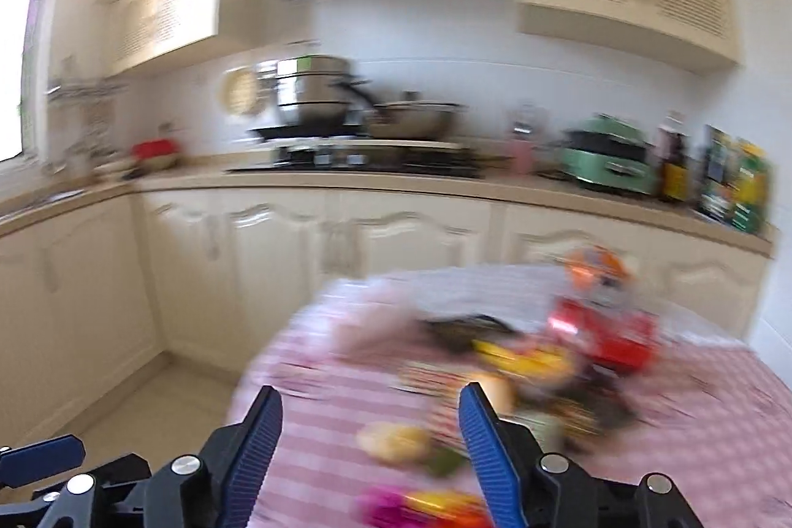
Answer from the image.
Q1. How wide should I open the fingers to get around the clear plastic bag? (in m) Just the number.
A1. 0.101

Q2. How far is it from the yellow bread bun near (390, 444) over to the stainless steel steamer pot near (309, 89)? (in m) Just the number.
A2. 1.159

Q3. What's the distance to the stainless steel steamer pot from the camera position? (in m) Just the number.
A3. 1.079

